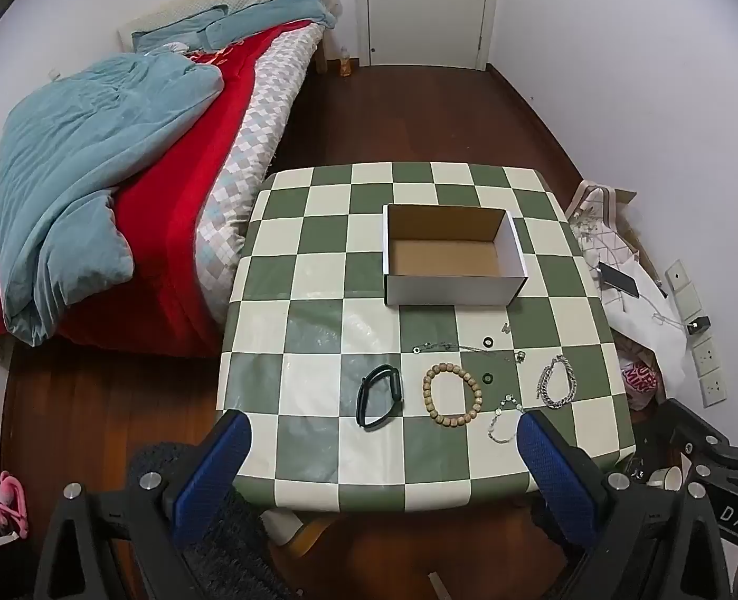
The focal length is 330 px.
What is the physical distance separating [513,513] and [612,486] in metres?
0.812

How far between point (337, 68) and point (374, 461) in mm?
2467

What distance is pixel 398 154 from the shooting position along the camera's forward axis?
1.325 meters

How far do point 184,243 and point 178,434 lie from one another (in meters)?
0.616

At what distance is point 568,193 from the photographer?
120.9 cm

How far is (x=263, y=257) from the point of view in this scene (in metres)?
0.492

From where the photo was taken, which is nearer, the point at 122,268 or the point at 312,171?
the point at 122,268

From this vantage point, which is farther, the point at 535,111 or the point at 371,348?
the point at 535,111

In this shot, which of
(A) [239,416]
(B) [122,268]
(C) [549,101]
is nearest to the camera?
(A) [239,416]

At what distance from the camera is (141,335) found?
61.8cm

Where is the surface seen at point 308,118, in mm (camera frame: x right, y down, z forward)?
(-336, -983, 1539)

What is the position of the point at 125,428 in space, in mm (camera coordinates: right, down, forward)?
(-798, 398, 769)

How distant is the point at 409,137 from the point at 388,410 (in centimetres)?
137.8

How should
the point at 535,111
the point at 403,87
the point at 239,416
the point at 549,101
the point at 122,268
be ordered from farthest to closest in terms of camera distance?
the point at 403,87 > the point at 535,111 > the point at 549,101 > the point at 122,268 > the point at 239,416

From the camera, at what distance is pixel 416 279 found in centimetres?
38.4

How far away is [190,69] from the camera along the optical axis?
26.34 inches

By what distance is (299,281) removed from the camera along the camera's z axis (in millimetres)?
465

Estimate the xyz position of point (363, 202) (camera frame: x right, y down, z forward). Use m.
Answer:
(-0.010, -0.167, 0.540)

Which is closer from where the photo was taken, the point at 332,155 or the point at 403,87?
the point at 332,155

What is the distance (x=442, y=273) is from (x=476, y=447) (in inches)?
9.60

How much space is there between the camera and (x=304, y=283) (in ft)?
1.521

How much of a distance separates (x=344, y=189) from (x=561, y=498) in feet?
1.847

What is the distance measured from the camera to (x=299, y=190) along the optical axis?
0.567 metres
